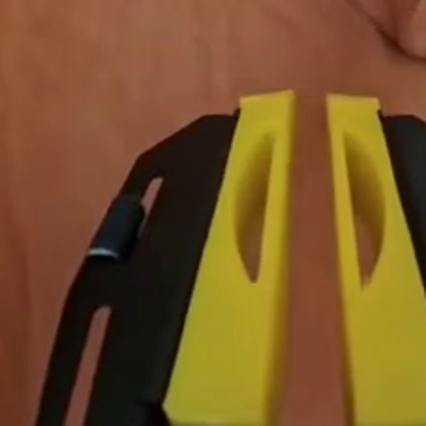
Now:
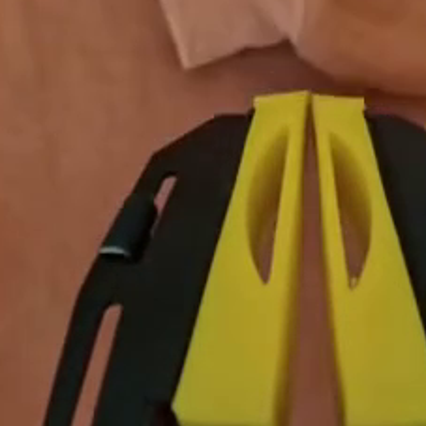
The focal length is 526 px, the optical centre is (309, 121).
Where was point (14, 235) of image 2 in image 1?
[87, 55]
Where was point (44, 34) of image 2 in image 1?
out of view
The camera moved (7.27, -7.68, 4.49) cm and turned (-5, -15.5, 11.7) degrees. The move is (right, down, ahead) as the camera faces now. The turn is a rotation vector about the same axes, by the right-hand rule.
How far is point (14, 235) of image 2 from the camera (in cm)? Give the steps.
Match in image 1: (87, 55)
Lens distortion: too large to triangulate
Estimated depth ≈ 18.0 cm
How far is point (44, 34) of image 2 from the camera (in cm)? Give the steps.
Match in image 1: out of view, so can't triangulate
Estimated depth ≈ 21.1 cm
